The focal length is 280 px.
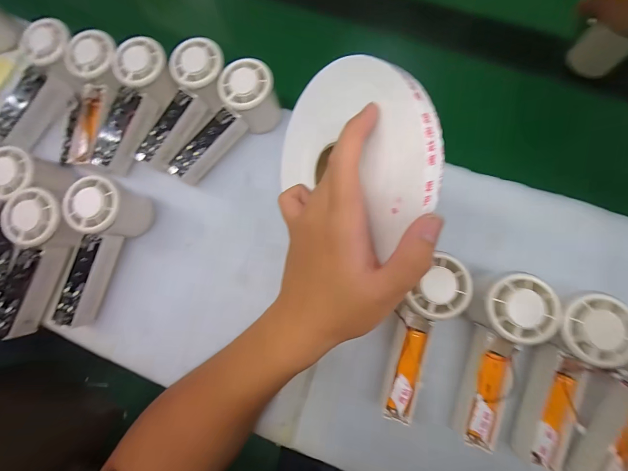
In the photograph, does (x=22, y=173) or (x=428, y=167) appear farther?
(x=22, y=173)

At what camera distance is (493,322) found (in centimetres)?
23.1

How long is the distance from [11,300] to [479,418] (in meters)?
0.453

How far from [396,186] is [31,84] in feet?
1.462

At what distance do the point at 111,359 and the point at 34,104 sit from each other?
1.041 feet

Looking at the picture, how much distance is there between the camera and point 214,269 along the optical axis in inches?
12.16

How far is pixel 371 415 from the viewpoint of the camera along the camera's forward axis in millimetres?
279

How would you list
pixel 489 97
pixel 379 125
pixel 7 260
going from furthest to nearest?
pixel 489 97 → pixel 7 260 → pixel 379 125

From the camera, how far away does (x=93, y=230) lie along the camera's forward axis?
0.265 meters

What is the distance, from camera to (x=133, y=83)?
1.007 feet

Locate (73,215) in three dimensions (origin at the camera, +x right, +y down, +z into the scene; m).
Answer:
(-0.236, -0.020, 0.271)

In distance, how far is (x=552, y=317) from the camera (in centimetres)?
22.4

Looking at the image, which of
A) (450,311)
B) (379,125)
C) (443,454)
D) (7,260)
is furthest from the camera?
(7,260)

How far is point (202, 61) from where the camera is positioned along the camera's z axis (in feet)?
0.976

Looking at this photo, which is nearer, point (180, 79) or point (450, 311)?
point (450, 311)

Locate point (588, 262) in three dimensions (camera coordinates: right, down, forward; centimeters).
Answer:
(28.6, 2.8, 28.7)

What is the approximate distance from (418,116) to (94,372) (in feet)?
4.242

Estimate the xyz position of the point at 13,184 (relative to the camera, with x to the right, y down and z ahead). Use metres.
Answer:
(-0.305, -0.052, 0.280)

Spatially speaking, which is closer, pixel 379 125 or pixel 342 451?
pixel 379 125

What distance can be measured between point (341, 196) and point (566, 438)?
11.10 inches

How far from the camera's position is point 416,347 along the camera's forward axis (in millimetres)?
257

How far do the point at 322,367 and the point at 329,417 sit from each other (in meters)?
0.048

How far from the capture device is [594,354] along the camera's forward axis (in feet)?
0.721
